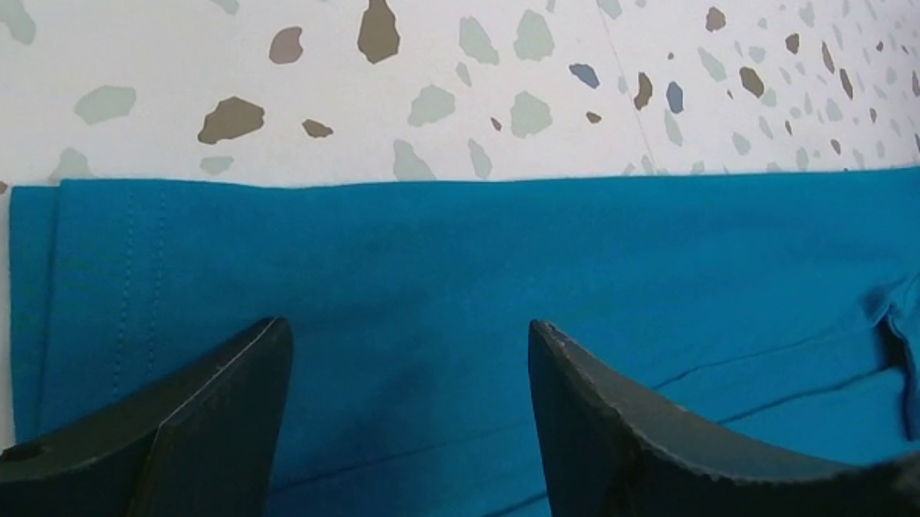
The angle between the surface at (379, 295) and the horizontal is 7°.
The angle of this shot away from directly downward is 35°.
